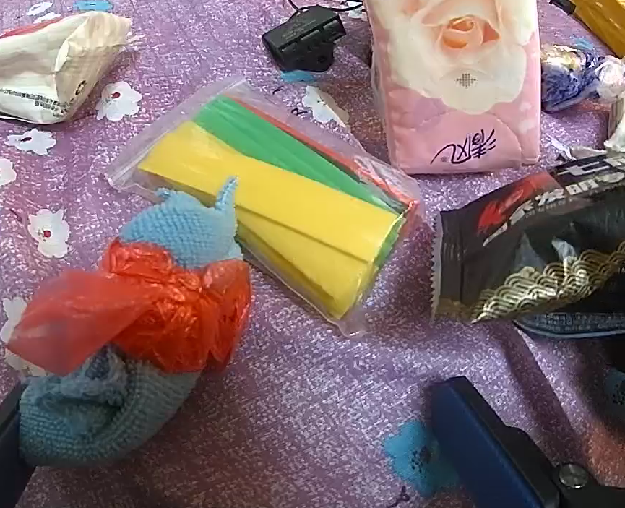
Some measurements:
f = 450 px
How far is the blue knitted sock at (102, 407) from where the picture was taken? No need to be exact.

3 inches.

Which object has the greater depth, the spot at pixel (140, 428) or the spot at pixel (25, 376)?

The spot at pixel (25, 376).

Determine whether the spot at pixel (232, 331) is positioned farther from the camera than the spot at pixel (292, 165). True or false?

False.

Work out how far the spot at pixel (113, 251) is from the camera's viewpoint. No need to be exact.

3 inches.

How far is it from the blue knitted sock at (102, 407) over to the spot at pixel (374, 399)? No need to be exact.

3 inches.

